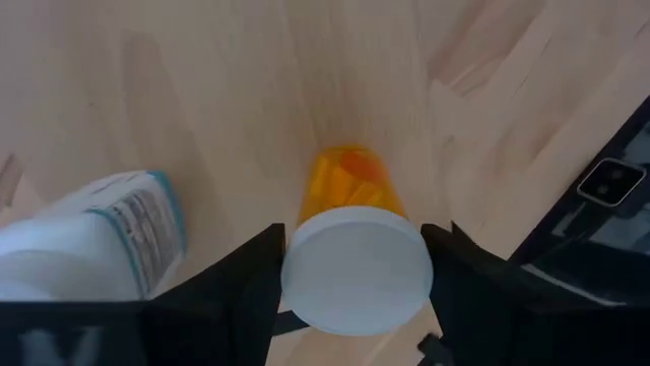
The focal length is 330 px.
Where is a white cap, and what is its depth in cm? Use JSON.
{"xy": [358, 268], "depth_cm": 9.2}
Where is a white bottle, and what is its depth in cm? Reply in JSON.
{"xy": [98, 249], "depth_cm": 10.4}
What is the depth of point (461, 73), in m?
0.30
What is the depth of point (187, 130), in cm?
15.5
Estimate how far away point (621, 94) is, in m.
0.32
